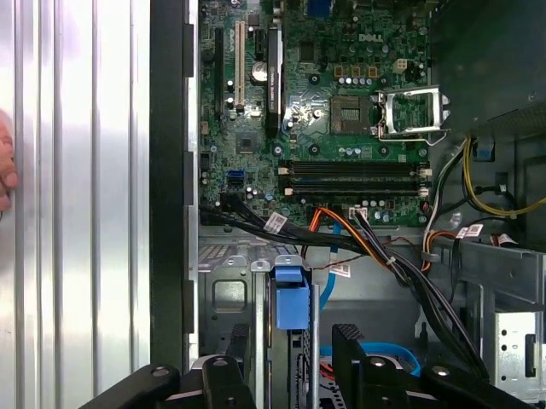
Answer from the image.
what depth is the green motherboard @ <342, 127> at
1: 30.7 inches
2: 14.1 inches
3: 67.0 inches
2
How far from the camera would you say the surface at <490, 302> is?
1: 4.9 inches
2: 15.3 inches
3: 10.5 inches
4: 7.2 inches
3
How far away from the viewer does the surface at <84, 166> sit?
1: 29.2 inches
2: 7.0 inches
3: 3.4 inches
4: 14.3 inches
4
